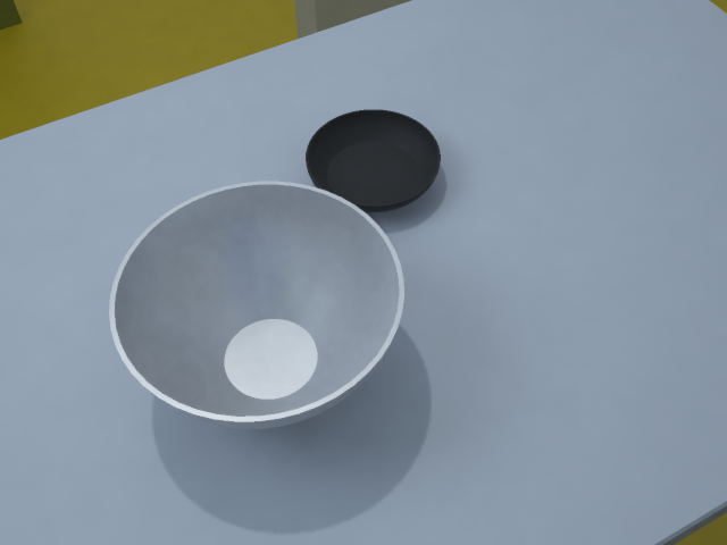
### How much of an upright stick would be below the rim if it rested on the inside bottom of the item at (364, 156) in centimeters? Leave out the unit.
2.0

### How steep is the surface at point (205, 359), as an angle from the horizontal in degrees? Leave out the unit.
45

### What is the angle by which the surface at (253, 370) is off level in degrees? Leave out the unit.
0

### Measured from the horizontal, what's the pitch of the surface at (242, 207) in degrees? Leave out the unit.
68

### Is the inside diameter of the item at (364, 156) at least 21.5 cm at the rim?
no

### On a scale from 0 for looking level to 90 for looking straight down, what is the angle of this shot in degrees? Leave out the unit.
53

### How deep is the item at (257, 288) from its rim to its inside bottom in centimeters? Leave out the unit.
7.9

